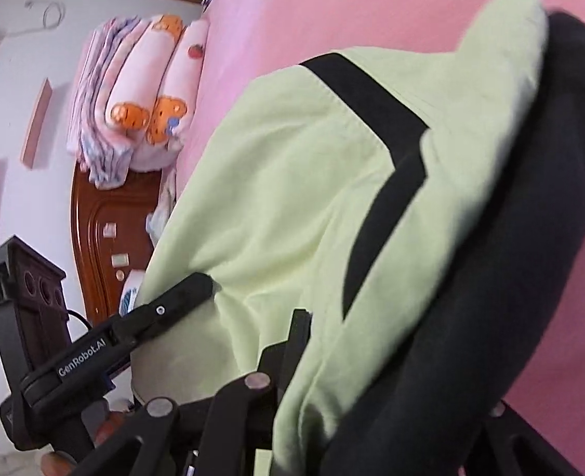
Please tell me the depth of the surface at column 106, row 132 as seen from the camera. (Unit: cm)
~100.0 cm.
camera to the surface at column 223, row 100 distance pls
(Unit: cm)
~74.0 cm.
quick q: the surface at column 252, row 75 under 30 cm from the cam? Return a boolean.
False
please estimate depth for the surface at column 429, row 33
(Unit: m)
~0.206 m.
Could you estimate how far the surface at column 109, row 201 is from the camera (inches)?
~55.1 in.
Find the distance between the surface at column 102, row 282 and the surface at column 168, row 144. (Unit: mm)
~745 mm.
